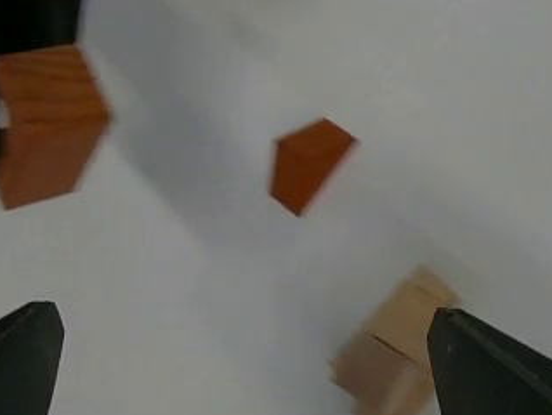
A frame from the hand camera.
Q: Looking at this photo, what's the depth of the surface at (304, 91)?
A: 44 centimeters
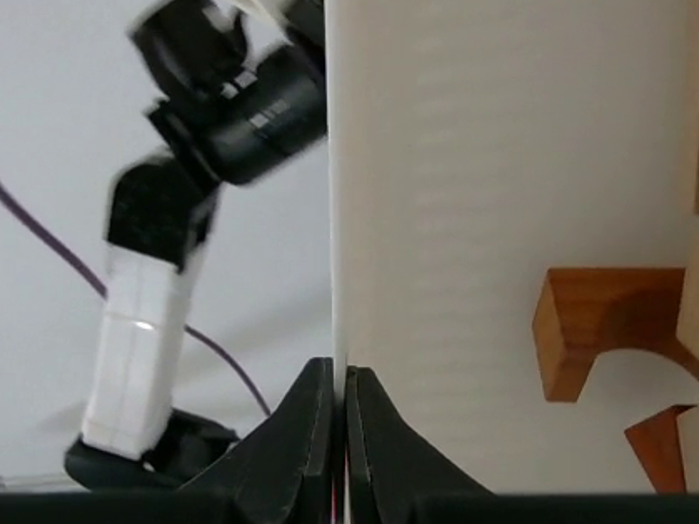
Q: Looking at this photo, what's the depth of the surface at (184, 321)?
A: 49 centimeters
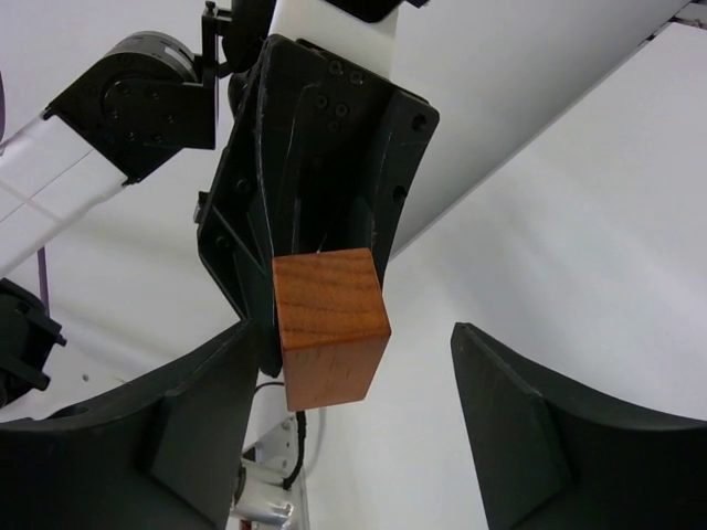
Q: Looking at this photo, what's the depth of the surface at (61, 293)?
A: 74 centimeters
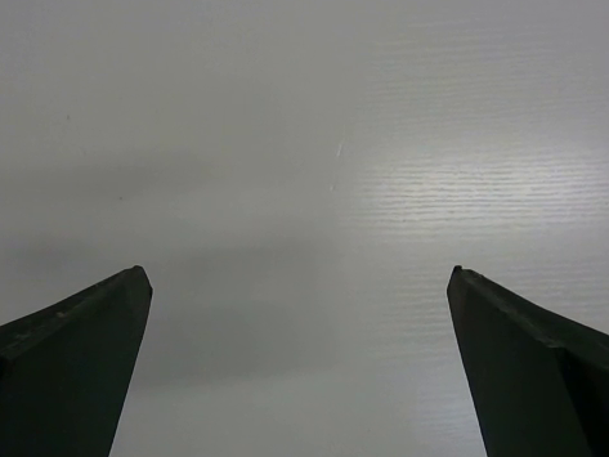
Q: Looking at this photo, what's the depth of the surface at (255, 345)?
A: 29 centimeters
